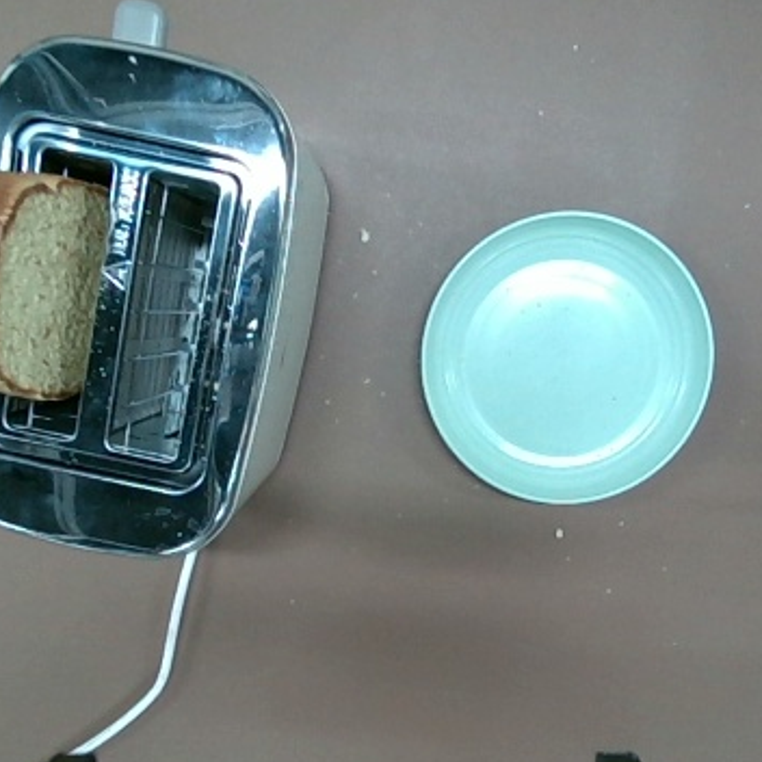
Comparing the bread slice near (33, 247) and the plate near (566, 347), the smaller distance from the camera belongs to the bread slice.
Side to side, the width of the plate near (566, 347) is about 0.20 m.
